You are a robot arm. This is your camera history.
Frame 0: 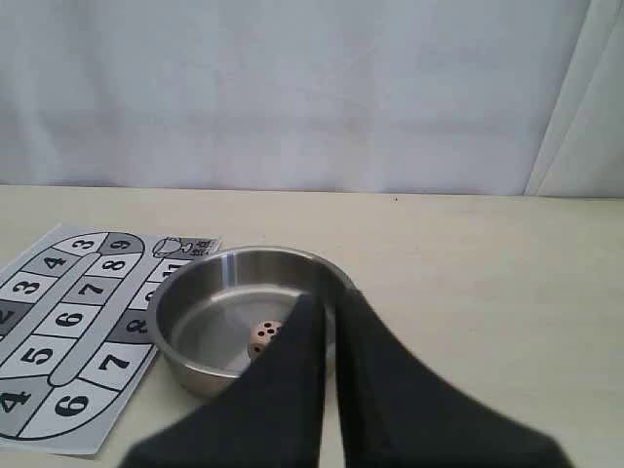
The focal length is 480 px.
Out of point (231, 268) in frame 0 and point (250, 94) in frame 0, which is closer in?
Point (231, 268) in frame 0
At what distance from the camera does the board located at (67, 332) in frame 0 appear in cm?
Approximately 43.7 centimeters
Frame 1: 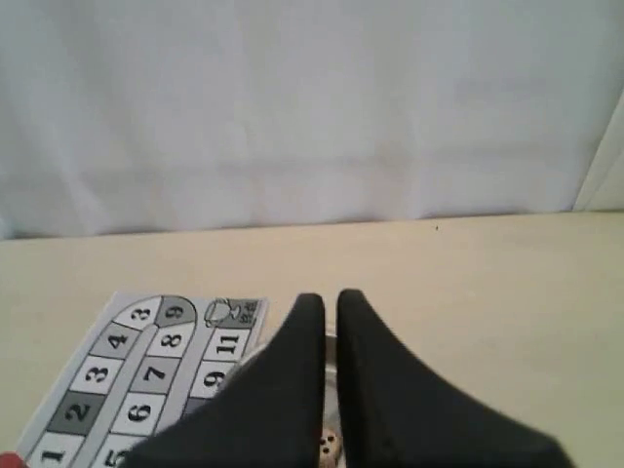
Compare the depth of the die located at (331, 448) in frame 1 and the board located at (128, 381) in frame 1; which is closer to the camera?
The die
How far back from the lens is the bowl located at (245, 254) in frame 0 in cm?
Approximately 48.4 centimeters
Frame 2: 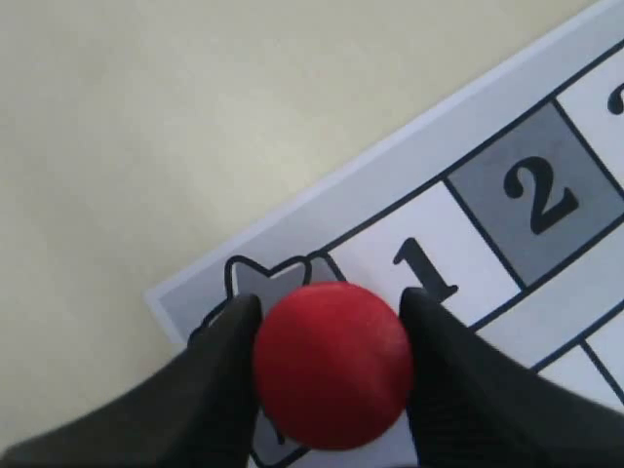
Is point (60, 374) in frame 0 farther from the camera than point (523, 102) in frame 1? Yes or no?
No
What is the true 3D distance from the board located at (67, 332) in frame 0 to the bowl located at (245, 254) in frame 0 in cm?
Approximately 17.3 centimeters
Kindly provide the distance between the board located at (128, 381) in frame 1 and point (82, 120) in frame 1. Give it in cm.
Approximately 34.5 centimeters
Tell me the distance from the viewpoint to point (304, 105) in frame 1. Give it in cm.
Approximately 62.0 centimeters
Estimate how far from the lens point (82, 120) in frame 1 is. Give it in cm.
Approximately 64.4 centimeters
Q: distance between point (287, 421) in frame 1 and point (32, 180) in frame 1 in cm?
Approximately 76.3 centimeters
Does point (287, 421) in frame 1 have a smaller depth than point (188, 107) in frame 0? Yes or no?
Yes
